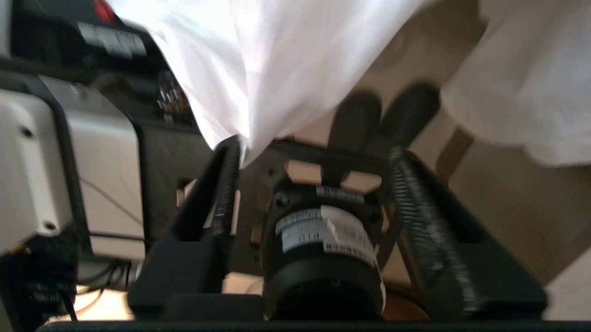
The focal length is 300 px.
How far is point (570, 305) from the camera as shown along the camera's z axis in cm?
35.7
